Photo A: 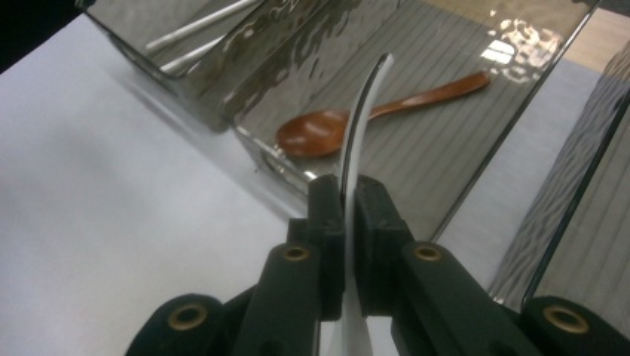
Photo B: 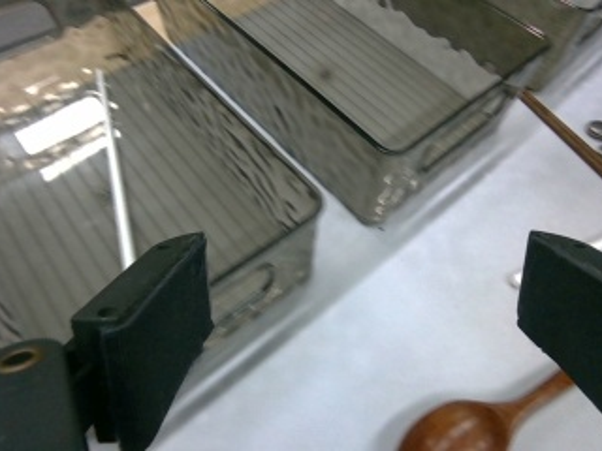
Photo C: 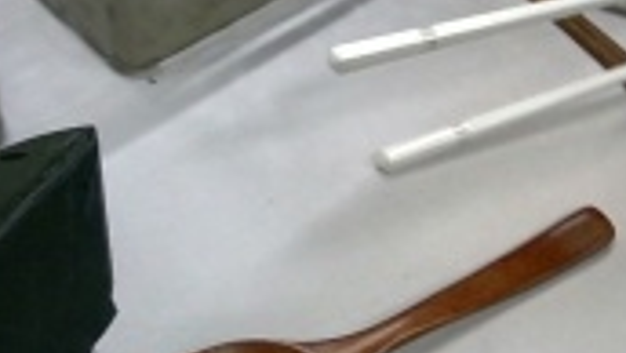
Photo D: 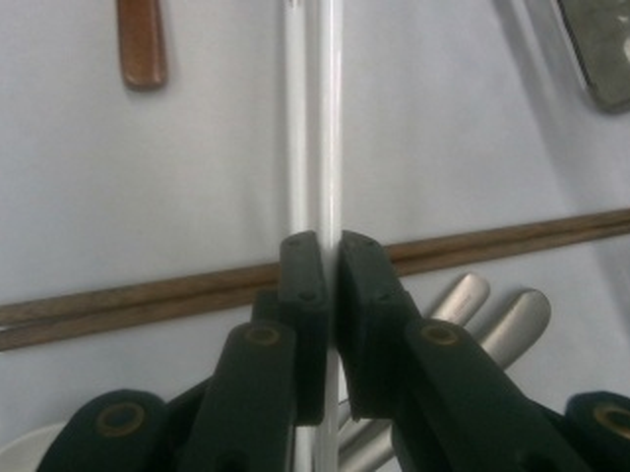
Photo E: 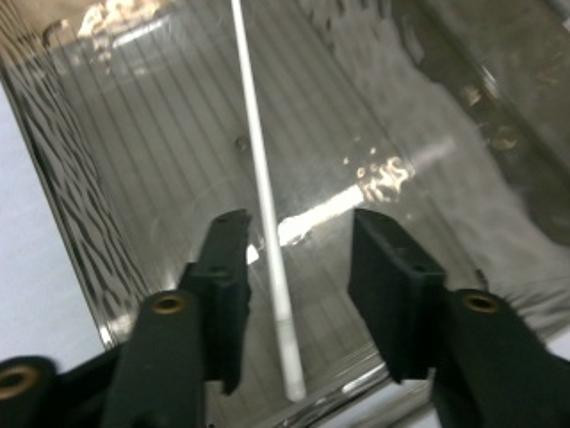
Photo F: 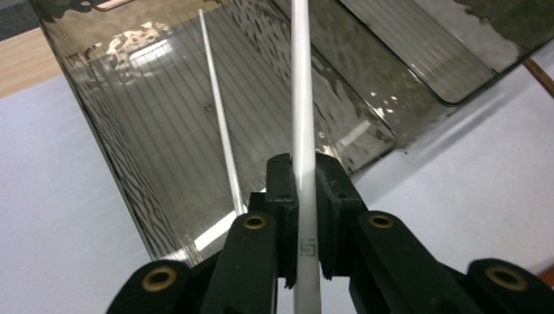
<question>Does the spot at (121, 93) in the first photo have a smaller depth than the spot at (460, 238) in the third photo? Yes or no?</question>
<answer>no</answer>
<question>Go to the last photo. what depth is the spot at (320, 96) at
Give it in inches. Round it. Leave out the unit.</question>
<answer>9</answer>
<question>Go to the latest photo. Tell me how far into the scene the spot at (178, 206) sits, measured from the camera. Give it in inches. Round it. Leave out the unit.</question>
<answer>9</answer>
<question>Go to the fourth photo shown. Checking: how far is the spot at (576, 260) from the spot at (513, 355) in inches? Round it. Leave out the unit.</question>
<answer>2</answer>
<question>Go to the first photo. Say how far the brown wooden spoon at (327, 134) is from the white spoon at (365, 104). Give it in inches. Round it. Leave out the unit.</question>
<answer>6</answer>
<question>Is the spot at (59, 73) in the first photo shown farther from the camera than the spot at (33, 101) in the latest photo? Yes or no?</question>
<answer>yes</answer>
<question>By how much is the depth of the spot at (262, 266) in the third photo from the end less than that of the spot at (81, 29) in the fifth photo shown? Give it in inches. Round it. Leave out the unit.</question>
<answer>3</answer>
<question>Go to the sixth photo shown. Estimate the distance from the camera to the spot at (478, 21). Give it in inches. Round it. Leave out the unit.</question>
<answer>11</answer>
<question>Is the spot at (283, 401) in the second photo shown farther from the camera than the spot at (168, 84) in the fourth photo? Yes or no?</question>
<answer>yes</answer>
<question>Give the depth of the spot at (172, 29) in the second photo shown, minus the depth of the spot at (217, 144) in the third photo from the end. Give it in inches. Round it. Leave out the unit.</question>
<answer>7</answer>
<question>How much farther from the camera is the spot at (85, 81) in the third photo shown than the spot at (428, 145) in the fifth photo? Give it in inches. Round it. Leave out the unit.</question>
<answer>4</answer>
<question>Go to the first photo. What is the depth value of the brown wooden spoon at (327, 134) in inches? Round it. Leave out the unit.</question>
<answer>10</answer>
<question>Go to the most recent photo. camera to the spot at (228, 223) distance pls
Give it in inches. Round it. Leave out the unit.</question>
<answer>9</answer>
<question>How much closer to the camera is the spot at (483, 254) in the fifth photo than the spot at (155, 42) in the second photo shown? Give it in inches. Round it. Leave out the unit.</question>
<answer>2</answer>
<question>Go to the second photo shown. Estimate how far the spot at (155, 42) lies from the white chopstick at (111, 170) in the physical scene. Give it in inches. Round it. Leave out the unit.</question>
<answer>3</answer>
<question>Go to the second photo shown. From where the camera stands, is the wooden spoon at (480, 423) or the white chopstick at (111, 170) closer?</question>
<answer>wooden spoon</answer>
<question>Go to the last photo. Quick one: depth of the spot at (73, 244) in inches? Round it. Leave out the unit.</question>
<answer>8</answer>
